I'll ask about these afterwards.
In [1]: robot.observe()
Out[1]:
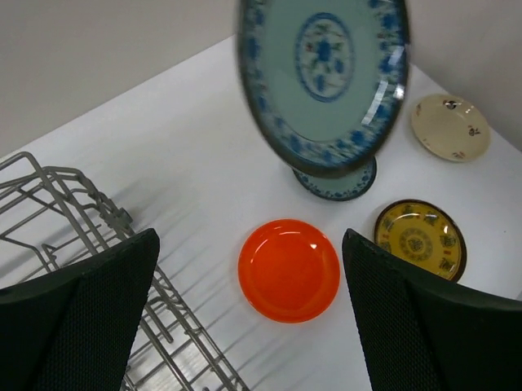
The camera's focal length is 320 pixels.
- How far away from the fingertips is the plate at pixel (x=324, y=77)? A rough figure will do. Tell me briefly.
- About 5 in from the plate at pixel (x=324, y=77).
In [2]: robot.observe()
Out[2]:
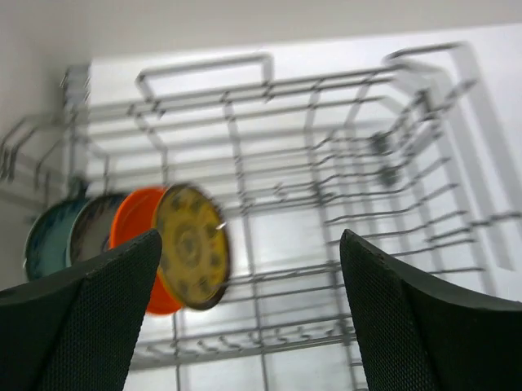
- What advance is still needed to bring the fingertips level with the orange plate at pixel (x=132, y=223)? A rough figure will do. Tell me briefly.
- Around 5 in forward.
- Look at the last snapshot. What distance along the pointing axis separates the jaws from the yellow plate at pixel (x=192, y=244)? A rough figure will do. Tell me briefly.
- Close to 5 in.
